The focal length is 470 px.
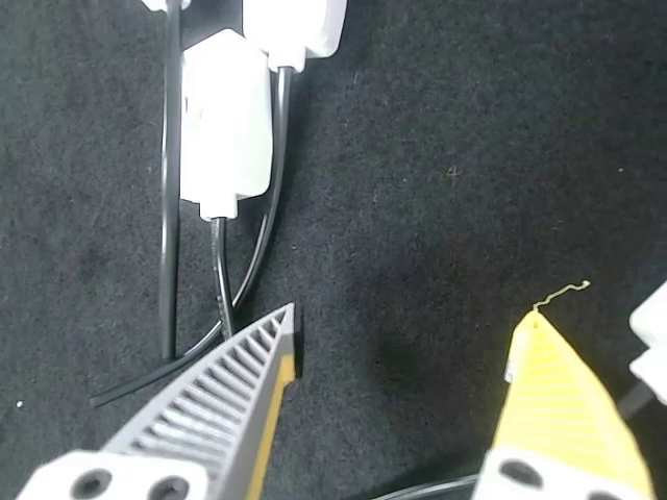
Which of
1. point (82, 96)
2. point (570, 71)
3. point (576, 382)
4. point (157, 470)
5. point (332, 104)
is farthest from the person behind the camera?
point (82, 96)

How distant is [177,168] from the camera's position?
0.444ft

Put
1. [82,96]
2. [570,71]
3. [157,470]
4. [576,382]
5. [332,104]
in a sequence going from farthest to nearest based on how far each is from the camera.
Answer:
[82,96]
[332,104]
[570,71]
[576,382]
[157,470]

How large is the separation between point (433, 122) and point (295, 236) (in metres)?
0.055

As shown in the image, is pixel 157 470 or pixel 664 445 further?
pixel 664 445

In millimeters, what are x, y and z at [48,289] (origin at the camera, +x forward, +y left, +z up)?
(181, 104, -17)

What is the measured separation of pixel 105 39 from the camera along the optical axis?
18.9 cm

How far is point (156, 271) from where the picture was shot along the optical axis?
0.167 m

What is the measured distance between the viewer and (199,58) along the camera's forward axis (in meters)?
0.146

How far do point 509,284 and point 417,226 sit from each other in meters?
0.030

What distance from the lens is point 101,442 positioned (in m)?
0.165

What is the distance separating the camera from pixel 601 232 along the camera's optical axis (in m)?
0.125

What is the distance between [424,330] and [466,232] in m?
0.030

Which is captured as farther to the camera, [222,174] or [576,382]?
[222,174]

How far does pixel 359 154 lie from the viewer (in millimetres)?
149

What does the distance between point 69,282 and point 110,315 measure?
23mm

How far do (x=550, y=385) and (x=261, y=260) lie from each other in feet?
0.291

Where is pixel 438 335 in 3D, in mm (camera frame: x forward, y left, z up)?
(135, -33, -26)

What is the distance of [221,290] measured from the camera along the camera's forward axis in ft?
0.479

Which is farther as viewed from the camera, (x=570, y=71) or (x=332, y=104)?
(x=332, y=104)

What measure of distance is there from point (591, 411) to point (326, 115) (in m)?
0.109

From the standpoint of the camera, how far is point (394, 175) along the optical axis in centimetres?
14.4

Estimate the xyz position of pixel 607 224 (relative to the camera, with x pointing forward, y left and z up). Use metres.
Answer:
(0.125, -0.075, 0.005)
